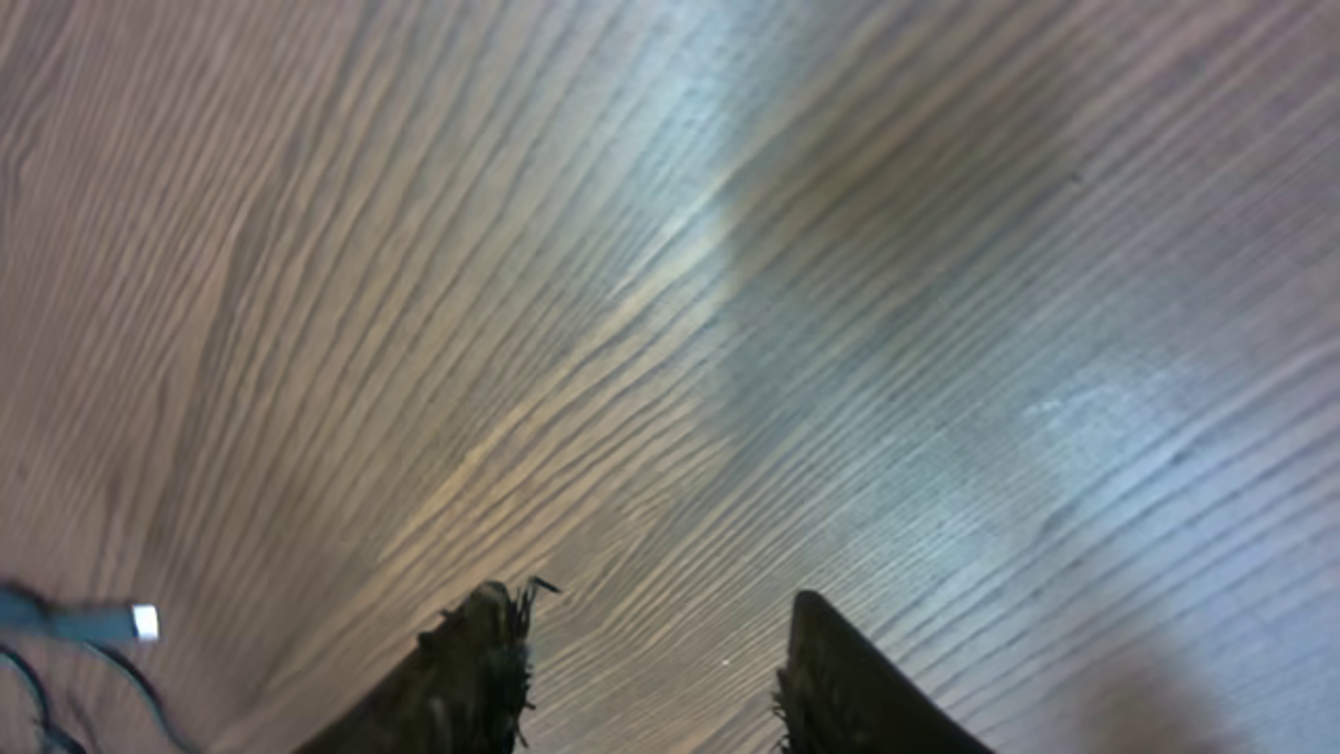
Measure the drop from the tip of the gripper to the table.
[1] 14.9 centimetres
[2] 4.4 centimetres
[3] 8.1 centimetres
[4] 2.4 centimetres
[1] 14.9 centimetres
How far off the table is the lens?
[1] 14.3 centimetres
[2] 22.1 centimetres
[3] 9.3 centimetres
[2] 22.1 centimetres
